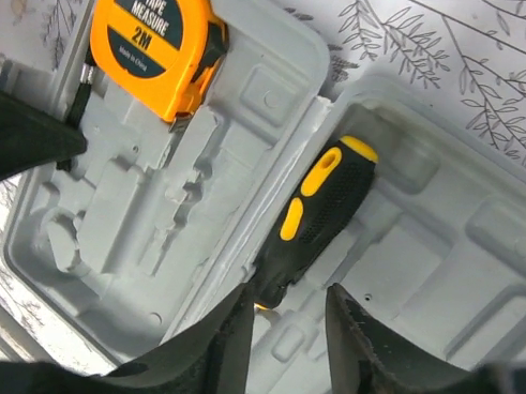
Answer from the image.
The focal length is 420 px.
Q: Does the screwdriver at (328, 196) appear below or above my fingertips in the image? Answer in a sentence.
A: The screwdriver at (328, 196) appears above the fingertips in the image.
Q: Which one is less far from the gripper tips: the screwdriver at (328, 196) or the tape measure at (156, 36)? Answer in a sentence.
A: Checking the screwdriver at (328, 196) against the tape measure at (156, 36), the one nearer my gripper is the screwdriver.
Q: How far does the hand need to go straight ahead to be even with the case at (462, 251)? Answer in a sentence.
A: The remaining forward travel before the fingers are even with the case is 0.9 inches.
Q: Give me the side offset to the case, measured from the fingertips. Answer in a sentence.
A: The lateral shift required before the jaws line up with the case is 2.8 inches right.
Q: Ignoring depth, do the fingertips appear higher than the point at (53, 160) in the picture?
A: No.
